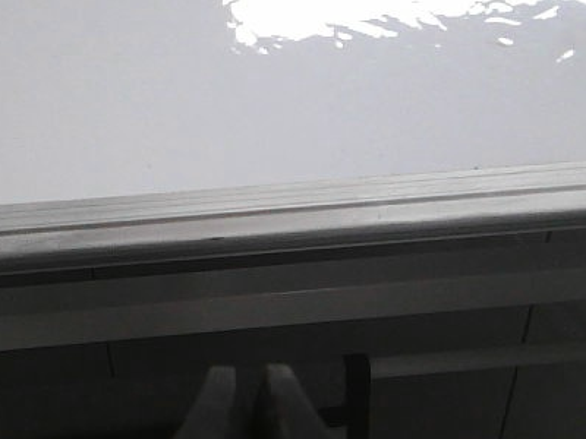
Measured from the camera, the spot at (243, 324) is 0.286m away.
Ranking the spot at (308, 271) and the spot at (279, 384) by depth, the farther comes out as the spot at (308, 271).
Looking through the camera, the spot at (352, 120) is about 0.257m away.
